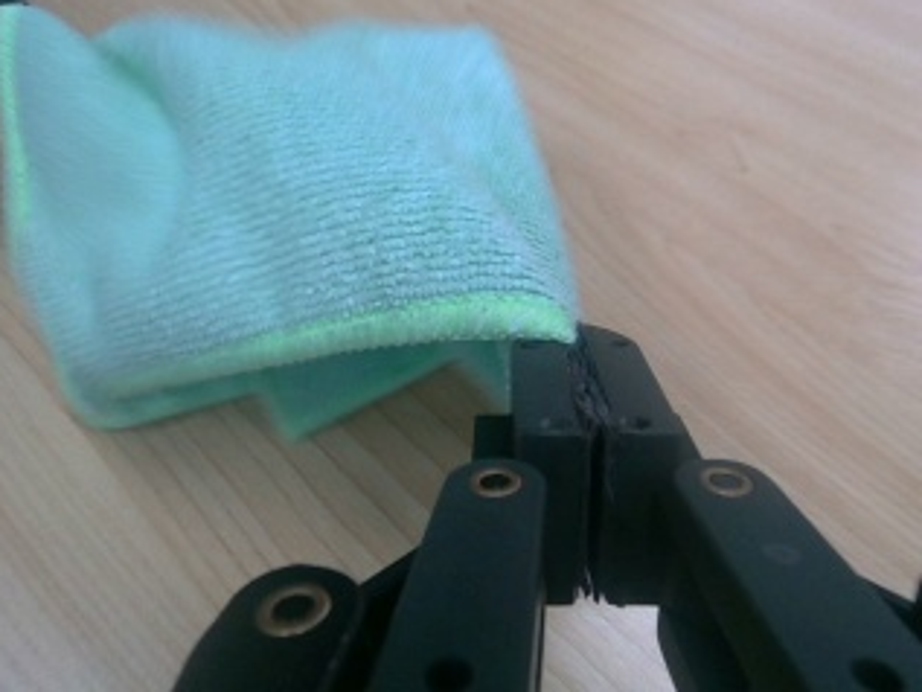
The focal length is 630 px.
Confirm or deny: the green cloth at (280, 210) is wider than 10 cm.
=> Yes
